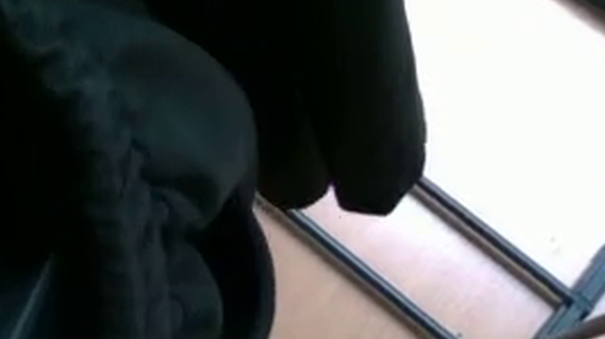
Q: Please give distance of the spot at pixel (512, 194) from the spot at pixel (460, 183). Measure in inches.
A: approximately 3 inches
Q: How far off is the spot at pixel (517, 255) from the spot at pixel (587, 287)? Measure in inches.
A: approximately 4 inches
Q: For the log: distance between the spot at pixel (326, 221) and the spot at pixel (526, 194)? Measure in inches.
A: approximately 12 inches
